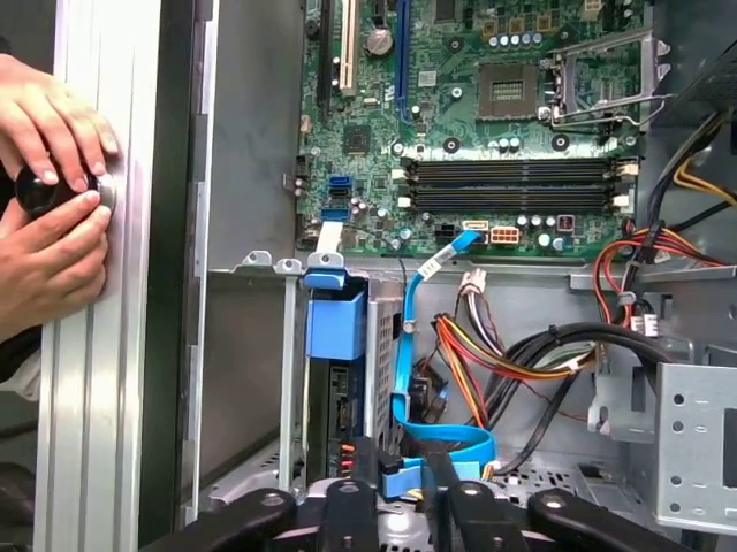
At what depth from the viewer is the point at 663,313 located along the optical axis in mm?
255

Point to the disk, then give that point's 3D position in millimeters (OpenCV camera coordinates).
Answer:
(335,327), at (-15, 20, 205)

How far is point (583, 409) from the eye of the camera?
0.320m

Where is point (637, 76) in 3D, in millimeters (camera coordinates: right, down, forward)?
(180, -138, 301)

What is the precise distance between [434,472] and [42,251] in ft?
1.288

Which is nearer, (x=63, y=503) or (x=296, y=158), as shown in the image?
(x=296, y=158)

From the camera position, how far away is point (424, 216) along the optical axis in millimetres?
325

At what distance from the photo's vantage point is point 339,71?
1.140 feet

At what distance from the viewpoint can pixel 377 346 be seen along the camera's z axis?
0.705 feet

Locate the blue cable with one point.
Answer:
[405,345]

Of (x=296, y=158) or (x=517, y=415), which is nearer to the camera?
(x=517, y=415)

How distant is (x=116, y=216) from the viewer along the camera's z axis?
42.5cm

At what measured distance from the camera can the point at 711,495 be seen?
0.163 meters

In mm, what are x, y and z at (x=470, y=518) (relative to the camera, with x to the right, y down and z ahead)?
(22, 50, 96)

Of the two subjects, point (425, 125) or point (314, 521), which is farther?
point (425, 125)

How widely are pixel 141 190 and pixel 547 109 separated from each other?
353mm

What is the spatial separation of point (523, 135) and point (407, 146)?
0.083 metres

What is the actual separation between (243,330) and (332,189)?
12.6cm

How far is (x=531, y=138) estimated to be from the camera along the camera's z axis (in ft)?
1.046
